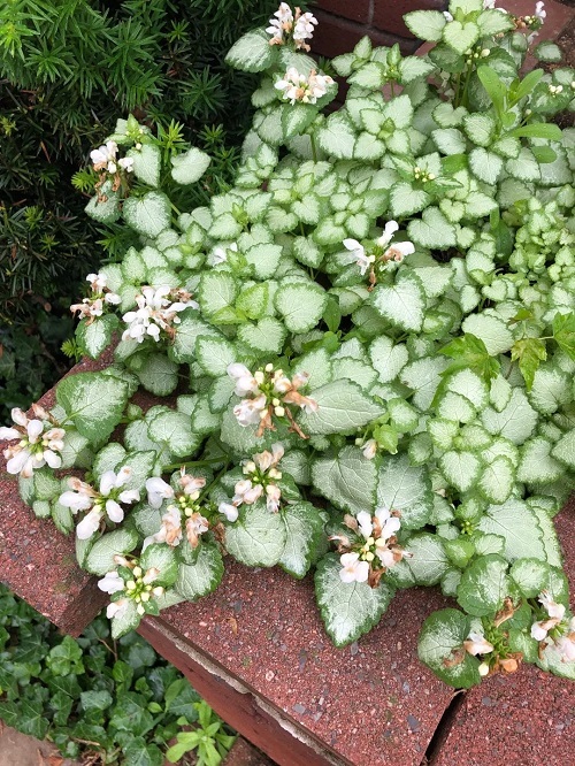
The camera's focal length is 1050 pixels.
is the leaf with white center at pixel (x=347, y=603) thinner than 1 inch across
No.
is the flower cluster at pixel (x=268, y=397) thinner than 1 inch across
No.
Looking at this photo, what's the depth of the leaf with white center at pixel (x=347, y=603)?
The camera sees the leaf with white center at pixel (x=347, y=603) at a depth of 20.9 inches.
how far is it the flower cluster at pixel (x=268, y=397) to the leaf with white center at pixel (x=347, y=603)
From the flower cluster at pixel (x=268, y=397) to the leaf with white center at pixel (x=347, y=603) it is 4.5 inches.
